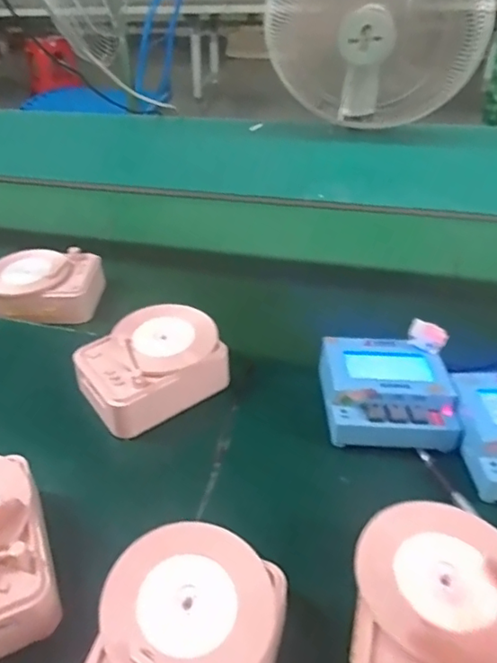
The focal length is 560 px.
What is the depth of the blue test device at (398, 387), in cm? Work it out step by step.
Opposite edges: (322, 396), (457, 396)
Real span ≈ 12.1 cm
Span in the image = 457 - 322 = 135 px
Depth = focal length * real span / span in the image = 560 * 12.1 / 135 = 50.2 cm
